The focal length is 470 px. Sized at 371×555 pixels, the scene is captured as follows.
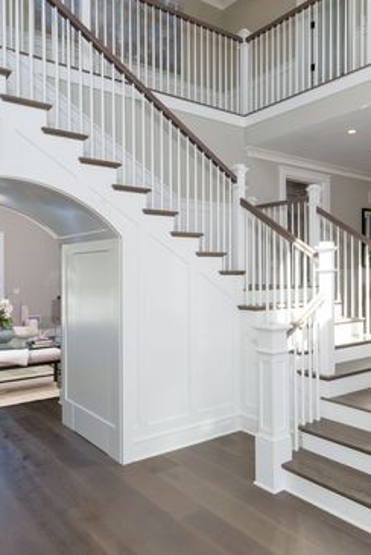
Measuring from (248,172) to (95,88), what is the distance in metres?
2.56

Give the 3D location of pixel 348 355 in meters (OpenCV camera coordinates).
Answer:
(1.60, 0.75, 4.51)

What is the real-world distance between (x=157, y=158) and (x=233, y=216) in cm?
98

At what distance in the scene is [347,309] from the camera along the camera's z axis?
5406 mm

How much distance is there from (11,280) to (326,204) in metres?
6.71

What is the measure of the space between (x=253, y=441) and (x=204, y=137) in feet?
12.1

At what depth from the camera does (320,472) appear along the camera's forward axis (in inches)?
121

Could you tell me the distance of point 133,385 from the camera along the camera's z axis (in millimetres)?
3898

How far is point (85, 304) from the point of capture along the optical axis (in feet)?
14.6

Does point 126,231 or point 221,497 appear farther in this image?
point 126,231

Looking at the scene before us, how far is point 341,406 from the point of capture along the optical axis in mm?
3549

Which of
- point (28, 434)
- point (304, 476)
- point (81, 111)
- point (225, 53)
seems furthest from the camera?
point (225, 53)

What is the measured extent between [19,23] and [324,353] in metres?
3.44

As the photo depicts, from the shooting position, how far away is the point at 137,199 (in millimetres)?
3882

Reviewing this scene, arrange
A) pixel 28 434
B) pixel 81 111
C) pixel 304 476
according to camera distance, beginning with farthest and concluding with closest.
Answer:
pixel 28 434 → pixel 81 111 → pixel 304 476

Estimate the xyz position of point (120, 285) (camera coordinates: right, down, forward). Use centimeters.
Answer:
(-50, 5, 385)

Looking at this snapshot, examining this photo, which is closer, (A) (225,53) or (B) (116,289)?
(B) (116,289)

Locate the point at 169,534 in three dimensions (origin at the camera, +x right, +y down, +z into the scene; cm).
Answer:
(-8, 149, 279)

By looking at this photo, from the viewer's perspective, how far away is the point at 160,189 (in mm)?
4369

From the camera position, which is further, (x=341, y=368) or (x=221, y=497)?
(x=341, y=368)

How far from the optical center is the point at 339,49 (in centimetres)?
512

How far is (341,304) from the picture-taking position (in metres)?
4.83

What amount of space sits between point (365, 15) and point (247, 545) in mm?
4947
